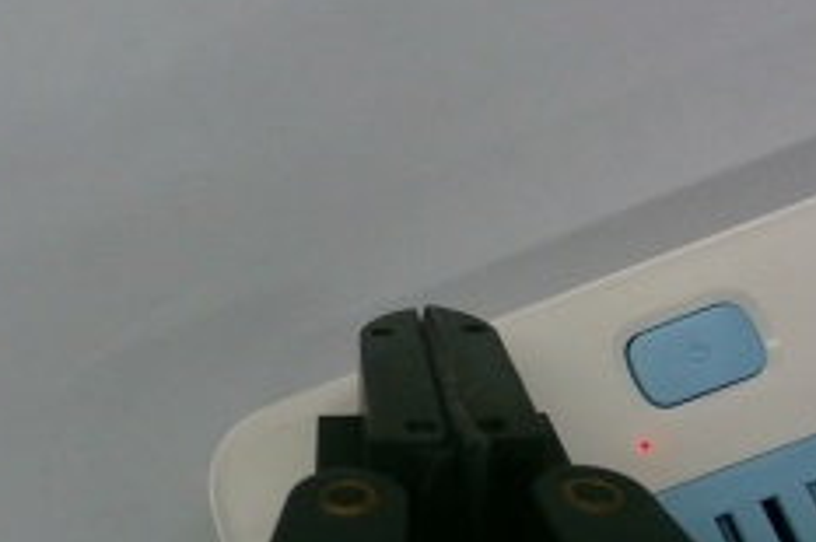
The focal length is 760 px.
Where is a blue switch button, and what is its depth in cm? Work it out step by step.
Location: (695, 354)
Edges: (636, 376), (757, 331)
Apparent size = √((757 - 636)² + (376 - 331)²) = 129 px
Real size ≈ 1.8 cm
Distance from the camera = focal length × real size / apparent size = 760 × 1.8 / 129 = 10.6 cm
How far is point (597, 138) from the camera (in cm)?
15.0
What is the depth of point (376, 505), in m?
0.071
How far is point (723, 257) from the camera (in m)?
0.110
